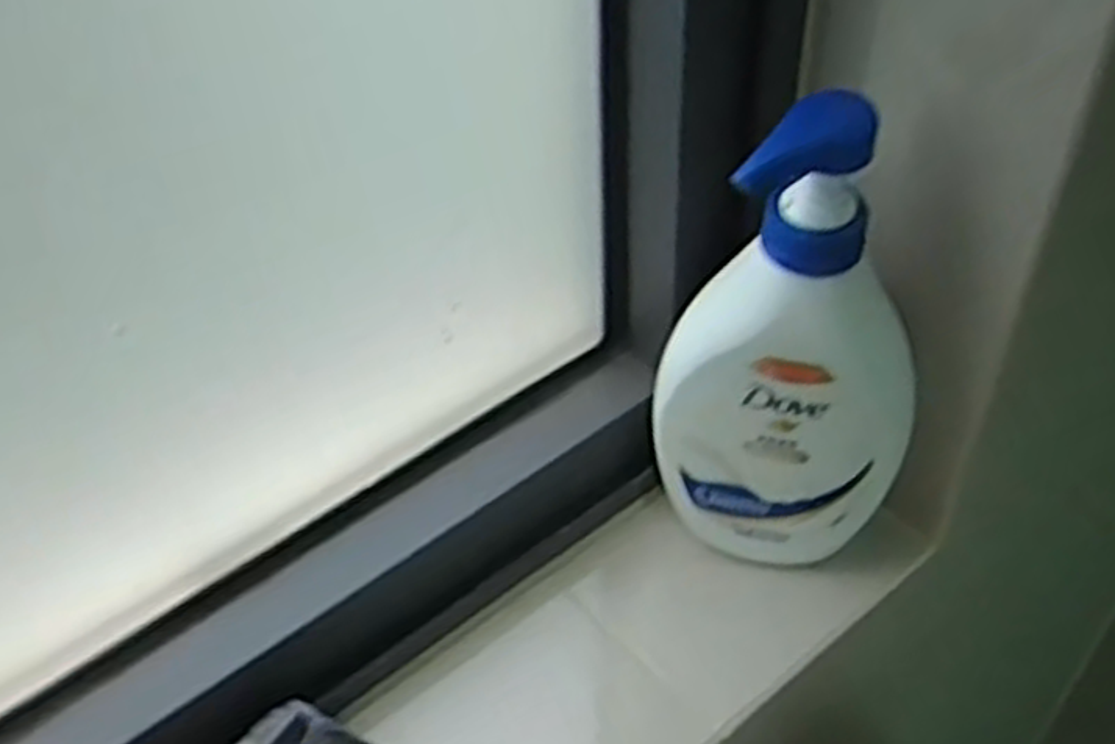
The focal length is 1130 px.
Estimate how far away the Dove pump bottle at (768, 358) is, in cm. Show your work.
Edge pixels: (796, 102), (796, 568)
Actual size ≈ 17.7 cm
Apparent size = 568 - 102 = 466 px
Distance = focal length · actual size / apparent size = 1130 · 17.7 / 466 = 42.9 cm
